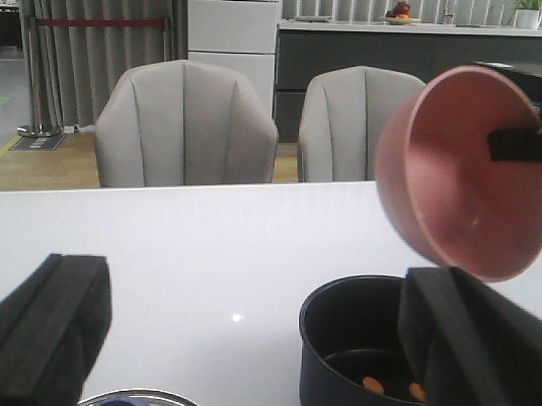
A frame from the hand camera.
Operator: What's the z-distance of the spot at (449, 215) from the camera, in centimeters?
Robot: approximately 33.2 cm
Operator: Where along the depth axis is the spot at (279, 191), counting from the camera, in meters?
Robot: approximately 0.949 m
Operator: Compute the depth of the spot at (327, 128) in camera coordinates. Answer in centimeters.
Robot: approximately 142.0 cm
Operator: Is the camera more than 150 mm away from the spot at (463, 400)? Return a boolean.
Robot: false
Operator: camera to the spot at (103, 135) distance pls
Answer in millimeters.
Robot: approximately 1266 mm
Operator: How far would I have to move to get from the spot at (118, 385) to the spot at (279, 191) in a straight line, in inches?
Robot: approximately 21.2 in
